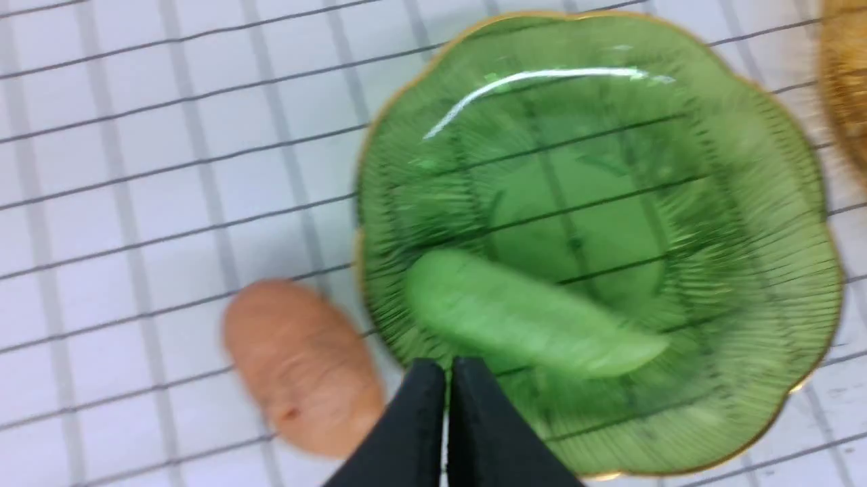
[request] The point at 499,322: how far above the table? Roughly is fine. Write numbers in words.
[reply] five centimetres
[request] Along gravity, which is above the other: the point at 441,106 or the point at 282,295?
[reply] the point at 282,295
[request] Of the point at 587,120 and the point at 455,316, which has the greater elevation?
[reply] the point at 455,316
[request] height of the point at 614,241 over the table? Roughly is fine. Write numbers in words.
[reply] zero centimetres
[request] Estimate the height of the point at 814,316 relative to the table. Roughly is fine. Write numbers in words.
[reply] three centimetres
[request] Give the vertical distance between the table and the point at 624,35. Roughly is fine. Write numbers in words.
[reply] four centimetres
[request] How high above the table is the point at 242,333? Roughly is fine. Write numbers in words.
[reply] six centimetres
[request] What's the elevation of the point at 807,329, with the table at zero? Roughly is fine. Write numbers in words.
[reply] three centimetres
